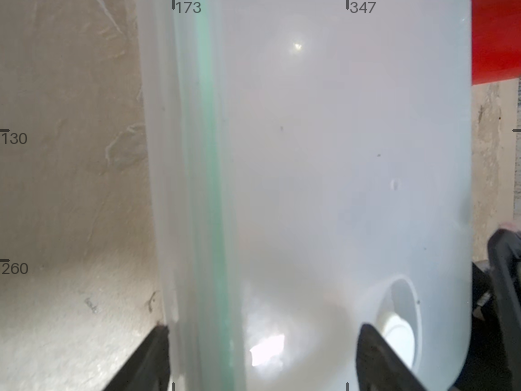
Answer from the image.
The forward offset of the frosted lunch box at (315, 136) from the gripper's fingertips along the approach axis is 3.5 centimetres.
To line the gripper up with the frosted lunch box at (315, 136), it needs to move 1.7 centimetres to the right.
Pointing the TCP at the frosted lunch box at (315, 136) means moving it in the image up.
